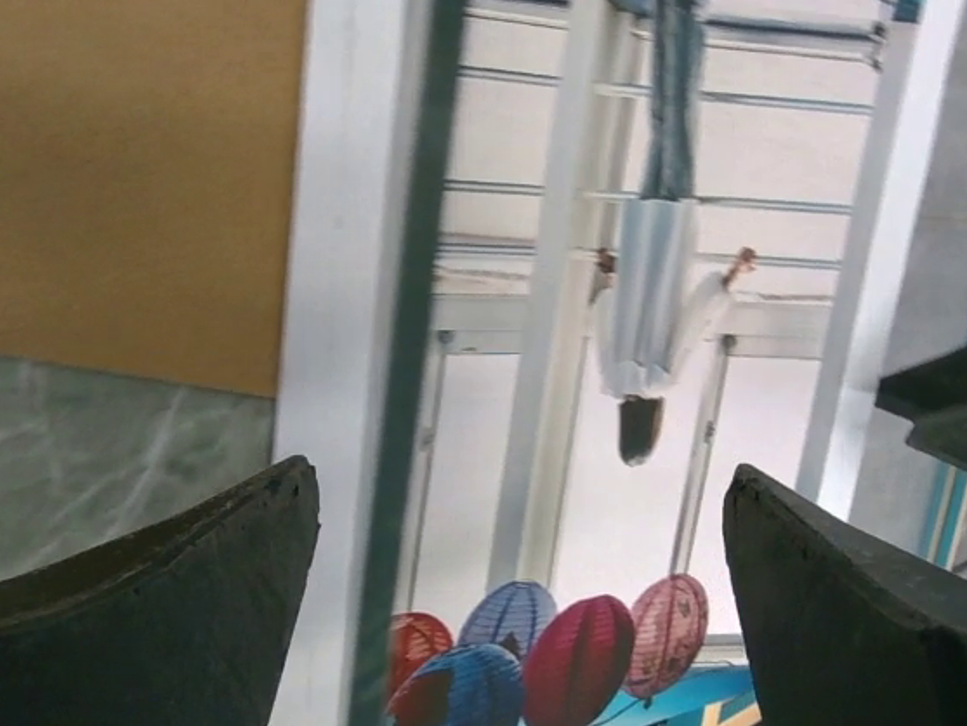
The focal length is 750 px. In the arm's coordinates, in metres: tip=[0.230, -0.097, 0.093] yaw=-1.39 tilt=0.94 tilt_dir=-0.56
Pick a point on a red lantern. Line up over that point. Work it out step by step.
Red lantern: pixel (575, 669)
Going straight down, the gripper lands at: (325, 392)
Error right in the picture: about 0.105 m
Error up in the picture: about -0.138 m
Picture right, in the arm's axes = (cos(yaw), sin(yaw)) = (cos(-1.39), sin(-1.39)) = (0.180, -0.984)
Picture up, in the arm's axes = (-sin(yaw), cos(yaw)) = (0.984, 0.180)
Move = error right * picture right + error up * picture up = 0.105 * (0.180, -0.984) + (-0.138) * (0.984, 0.180) = (-0.117, -0.128) m
Target = tip + move = (0.230, -0.097) + (-0.117, -0.128) = (0.113, -0.225) m
Distance to move = sqrt((-0.117)^2 + (-0.128)^2) = 0.173 m
Lined up already (within 0.02 m)? 0.173 >= 0.02, so no
